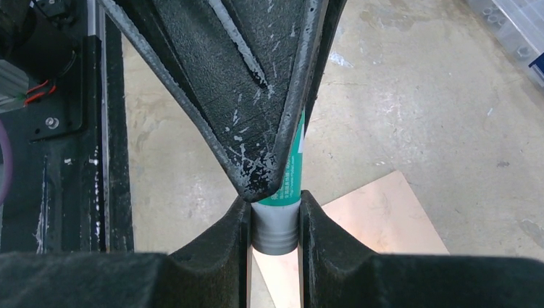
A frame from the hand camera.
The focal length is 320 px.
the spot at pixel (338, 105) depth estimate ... 329 mm
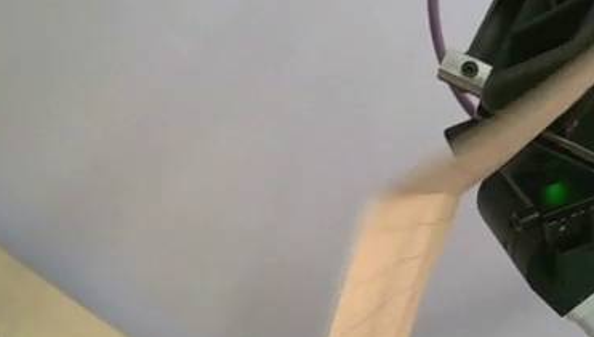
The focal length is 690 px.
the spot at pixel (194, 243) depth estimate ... 789 mm
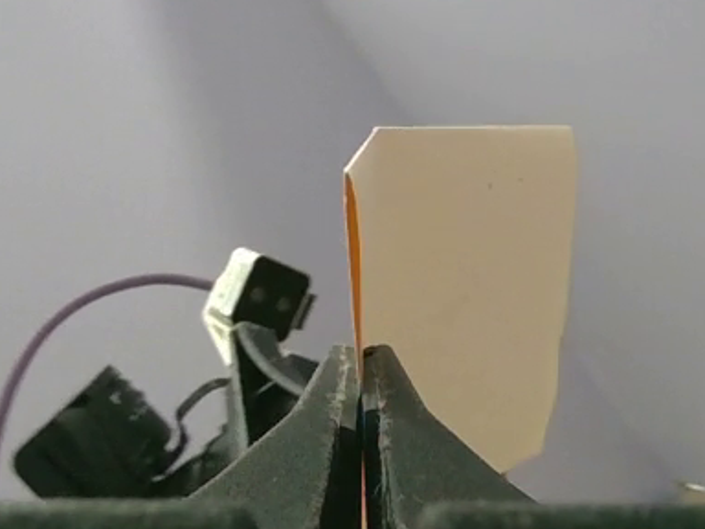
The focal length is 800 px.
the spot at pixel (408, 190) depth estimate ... 163 mm
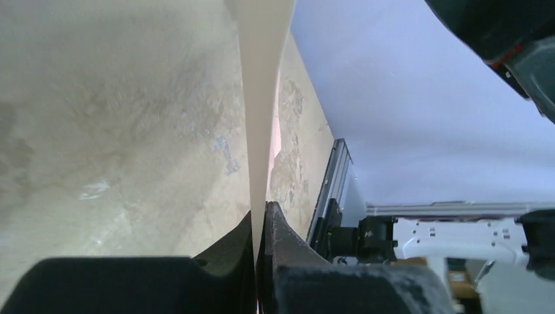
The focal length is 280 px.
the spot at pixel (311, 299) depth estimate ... 31 mm
